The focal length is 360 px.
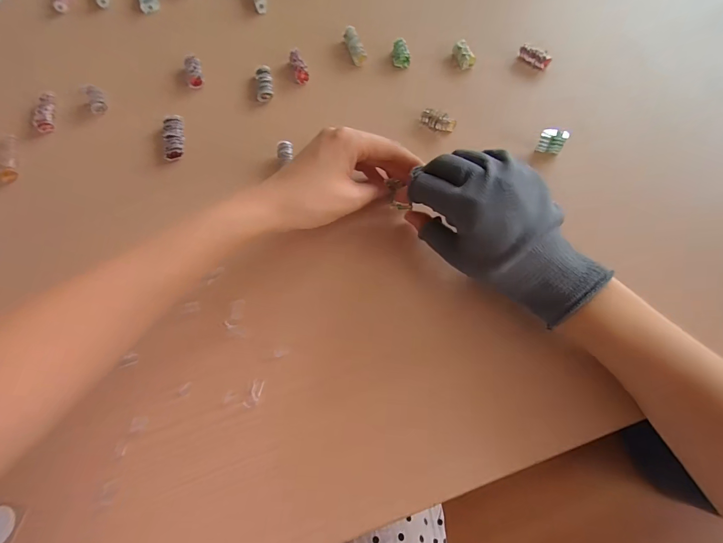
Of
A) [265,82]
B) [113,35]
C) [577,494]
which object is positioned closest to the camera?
[265,82]

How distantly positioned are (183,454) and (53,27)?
536 millimetres

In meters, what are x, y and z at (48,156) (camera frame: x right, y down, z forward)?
(-0.309, -0.114, 0.358)

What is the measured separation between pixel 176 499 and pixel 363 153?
0.271 meters

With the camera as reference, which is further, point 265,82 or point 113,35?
point 113,35

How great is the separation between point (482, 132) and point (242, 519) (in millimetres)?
389

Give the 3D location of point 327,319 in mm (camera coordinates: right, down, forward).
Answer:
(-27, 39, 296)

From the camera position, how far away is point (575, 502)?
36.19 inches

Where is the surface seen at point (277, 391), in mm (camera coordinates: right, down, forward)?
(-61, 88, 266)

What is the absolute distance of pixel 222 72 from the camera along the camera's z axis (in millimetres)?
399

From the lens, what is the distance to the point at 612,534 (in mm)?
828

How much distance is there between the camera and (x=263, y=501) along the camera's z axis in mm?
240

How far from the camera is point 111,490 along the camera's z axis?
0.239m

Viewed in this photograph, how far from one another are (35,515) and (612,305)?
39.7cm

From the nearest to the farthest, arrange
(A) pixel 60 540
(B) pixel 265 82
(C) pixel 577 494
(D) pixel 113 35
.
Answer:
(A) pixel 60 540, (B) pixel 265 82, (D) pixel 113 35, (C) pixel 577 494

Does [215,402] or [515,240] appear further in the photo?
[215,402]

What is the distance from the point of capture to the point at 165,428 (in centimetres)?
25.5

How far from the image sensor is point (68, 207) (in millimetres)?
344

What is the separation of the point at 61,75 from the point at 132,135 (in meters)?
0.131

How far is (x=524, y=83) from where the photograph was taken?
38.8 centimetres

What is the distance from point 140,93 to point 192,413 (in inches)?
13.23

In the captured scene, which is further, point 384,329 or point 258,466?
point 384,329

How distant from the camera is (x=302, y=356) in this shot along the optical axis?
11.03 inches
